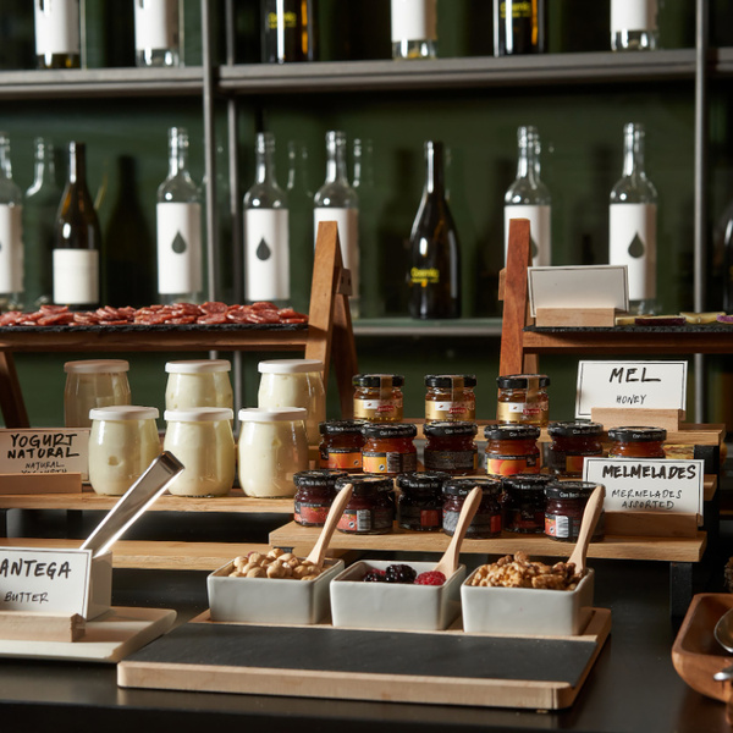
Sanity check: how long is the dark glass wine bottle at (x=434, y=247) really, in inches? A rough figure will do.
about 11 inches

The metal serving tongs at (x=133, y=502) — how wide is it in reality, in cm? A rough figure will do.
about 2 centimeters

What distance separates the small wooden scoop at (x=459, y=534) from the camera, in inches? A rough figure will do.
about 59 inches

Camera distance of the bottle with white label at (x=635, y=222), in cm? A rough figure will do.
about 240 centimeters

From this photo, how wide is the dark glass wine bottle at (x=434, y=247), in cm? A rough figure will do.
about 8 centimeters

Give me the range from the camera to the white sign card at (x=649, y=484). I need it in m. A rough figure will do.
about 1.57 meters

